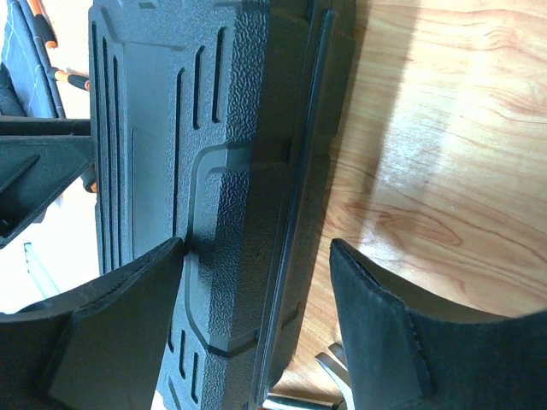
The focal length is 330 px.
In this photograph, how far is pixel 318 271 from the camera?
0.188m

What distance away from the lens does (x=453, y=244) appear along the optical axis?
13.6 cm

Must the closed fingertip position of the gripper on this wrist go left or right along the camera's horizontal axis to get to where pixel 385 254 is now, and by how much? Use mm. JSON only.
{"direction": "right", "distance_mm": 61}

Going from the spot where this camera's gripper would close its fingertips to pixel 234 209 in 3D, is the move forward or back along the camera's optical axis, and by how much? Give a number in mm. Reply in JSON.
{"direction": "back", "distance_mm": 18}

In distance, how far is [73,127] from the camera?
226 millimetres

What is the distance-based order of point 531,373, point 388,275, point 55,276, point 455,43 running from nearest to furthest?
point 531,373
point 388,275
point 455,43
point 55,276

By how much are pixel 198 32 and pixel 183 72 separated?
0.054ft

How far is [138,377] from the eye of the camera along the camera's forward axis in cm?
9.5

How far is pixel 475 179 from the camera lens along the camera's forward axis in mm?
127

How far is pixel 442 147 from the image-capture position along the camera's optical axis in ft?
0.435

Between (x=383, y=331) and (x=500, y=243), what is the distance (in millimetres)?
78

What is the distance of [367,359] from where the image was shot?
0.299ft

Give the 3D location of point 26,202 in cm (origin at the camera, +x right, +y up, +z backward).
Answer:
(-15.3, 0.0, -20.5)

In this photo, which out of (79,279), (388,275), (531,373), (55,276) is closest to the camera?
(531,373)

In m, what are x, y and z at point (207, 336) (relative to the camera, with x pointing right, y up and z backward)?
(-0.031, -0.064, -0.158)

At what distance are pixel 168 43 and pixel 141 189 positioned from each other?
0.075 m

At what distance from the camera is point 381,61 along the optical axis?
143mm

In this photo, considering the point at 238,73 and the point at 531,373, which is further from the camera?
the point at 238,73

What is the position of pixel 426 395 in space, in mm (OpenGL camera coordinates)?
(30, -37, -63)

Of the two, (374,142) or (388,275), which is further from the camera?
(374,142)

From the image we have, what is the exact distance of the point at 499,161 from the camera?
0.394ft

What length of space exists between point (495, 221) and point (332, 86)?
0.083 metres

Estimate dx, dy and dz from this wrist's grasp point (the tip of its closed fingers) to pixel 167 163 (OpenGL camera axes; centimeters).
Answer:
(-4.0, 3.7, 0.0)

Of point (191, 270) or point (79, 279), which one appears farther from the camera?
point (79, 279)

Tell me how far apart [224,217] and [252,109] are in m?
0.043

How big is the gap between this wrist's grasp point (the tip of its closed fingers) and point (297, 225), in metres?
0.021

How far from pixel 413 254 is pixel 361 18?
0.107 meters
